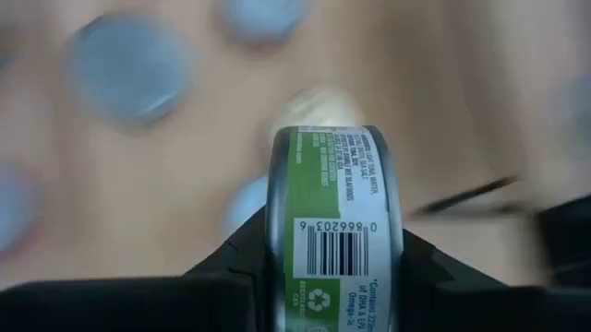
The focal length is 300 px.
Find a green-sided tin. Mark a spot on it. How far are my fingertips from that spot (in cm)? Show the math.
Where the fingertips would meet: at (326, 219), depth ≈ 10.9 cm
Green-sided tin: at (334, 226), depth ≈ 7.2 cm
Forward = object depth - fingertip depth = 7.2 - 10.9 = -3.7 cm
Right of the fingertips ≈ -0.2 cm
Down from the fingertips ≈ -0.5 cm
Total distance = sqrt(forward^2 + right^2 + down^2) = sqrt((-3.7)^2 + (-0.2)^2 + (-0.5)^2) = 3.7 cm
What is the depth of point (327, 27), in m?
0.379
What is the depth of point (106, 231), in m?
0.252
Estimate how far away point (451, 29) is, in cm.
48.2
